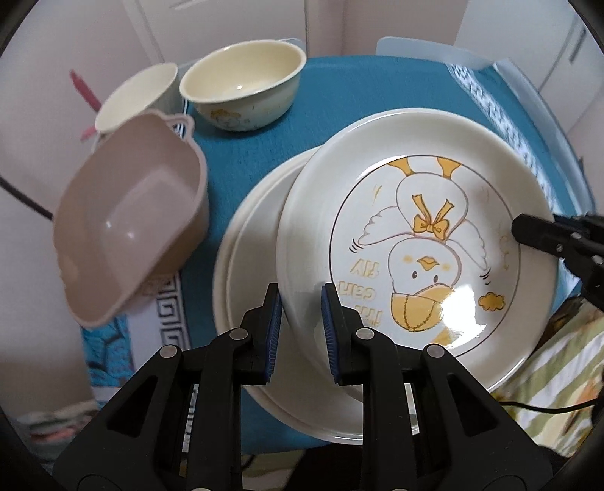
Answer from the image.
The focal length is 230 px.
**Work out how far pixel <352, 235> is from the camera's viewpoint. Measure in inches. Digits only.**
5.6

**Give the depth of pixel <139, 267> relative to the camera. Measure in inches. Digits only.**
7.2

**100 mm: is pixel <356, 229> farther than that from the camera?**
yes

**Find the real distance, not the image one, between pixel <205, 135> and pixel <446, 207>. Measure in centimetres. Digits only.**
24.4

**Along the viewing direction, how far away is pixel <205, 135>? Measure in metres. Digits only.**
0.223

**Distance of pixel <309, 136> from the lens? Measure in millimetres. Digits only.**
215

